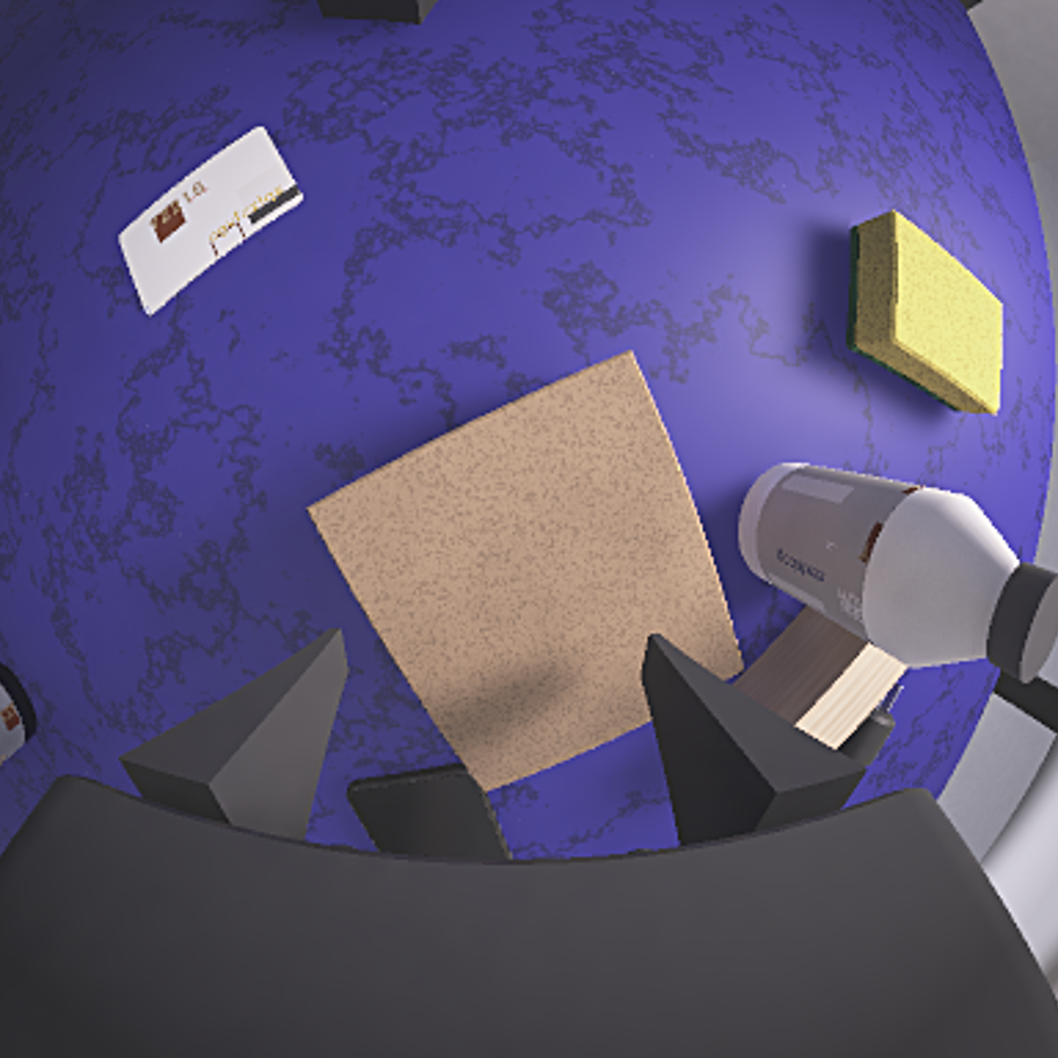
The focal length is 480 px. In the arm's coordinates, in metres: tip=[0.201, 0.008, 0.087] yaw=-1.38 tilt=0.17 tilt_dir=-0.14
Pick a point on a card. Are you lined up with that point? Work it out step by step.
Card: at (208, 216)
Where the gripper would land: (493, 642)
Gap right in the picture ≈ -0.125 m
Gap up in the picture ≈ 0.151 m
Picture right, in the arm's axes = (cos(yaw), sin(yaw)) = (cos(-1.38), sin(-1.38)) = (0.190, -0.982)
Picture up, in the arm's axes = (-sin(yaw), cos(yaw)) = (0.982, 0.190)
Move = gap right × picture right + gap up × picture up = -0.125 × (0.190, -0.982) + 0.151 × (0.982, 0.190) = (0.125, 0.151) m
Target = tip + move = (0.201, 0.008) + (0.125, 0.151) = (0.326, 0.159) m
Length of the move = √(0.125² + 0.151²) = 0.196 m
Lined up (within 0.02 m)? 0.196 ≥ 0.02, so no
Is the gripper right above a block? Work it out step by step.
Block: at (822, 676)
Where the gripper would land: (493, 642)
Gap right in the picture ≈ 0.145 m
Gap up in the picture ≈ -0.042 m
Picture right, in the arm's axes = (cos(yaw), sin(yaw)) = (cos(-1.38), sin(-1.38)) = (0.190, -0.982)
Picture up, in the arm's axes = (-sin(yaw), cos(yaw)) = (0.982, 0.190)
Move = gap right × picture right + gap up × picture up = 0.145 × (0.190, -0.982) + (-0.042) × (0.982, 0.190) = (-0.014, -0.150) m
Target = tip + move = (0.201, 0.008) + (-0.014, -0.150) = (0.187, -0.142) m
Length of the move = √((-0.014)² + (-0.150)²) = 0.151 m
Lined up (within 0.02 m)? 0.151 ≥ 0.02, so no
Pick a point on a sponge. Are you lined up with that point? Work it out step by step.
Sponge: at (924, 315)
Where the gripper would land: (493, 642)
Gap right in the picture ≈ 0.196 m
Gap up in the picture ≈ 0.123 m
Picture right, in the arm's axes = (cos(yaw), sin(yaw)) = (cos(-1.38), sin(-1.38)) = (0.190, -0.982)
Picture up, in the arm's axes = (-sin(yaw), cos(yaw)) = (0.982, 0.190)
Move = gap right × picture right + gap up × picture up = 0.196 × (0.190, -0.982) + 0.123 × (0.982, 0.190) = (0.158, -0.169) m
Target = tip + move = (0.201, 0.008) + (0.158, -0.169) = (0.359, -0.161) m
Length of the move = √(0.158² + (-0.169)²) = 0.231 m
Lined up (within 0.02 m)? 0.231 ≥ 0.02, so no
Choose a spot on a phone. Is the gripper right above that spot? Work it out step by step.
Phone: at (428, 814)
Where the gripper would land: (493, 642)
Gap right in the picture ≈ -0.028 m
Gap up in the picture ≈ -0.130 m
Picture right, in the arm's axes = (cos(yaw), sin(yaw)) = (cos(-1.38), sin(-1.38)) = (0.190, -0.982)
Picture up, in the arm's axes = (-sin(yaw), cos(yaw)) = (0.982, 0.190)
Move = gap right × picture right + gap up × picture up = -0.028 × (0.190, -0.982) + (-0.130) × (0.982, 0.190) = (-0.133, 0.003) m
Target = tip + move = (0.201, 0.008) + (-0.133, 0.003) = (0.068, 0.011) m
Length of the move = √((-0.133)² + 0.003²) = 0.133 m
Lined up (within 0.02 m)? 0.133 ≥ 0.02, so no
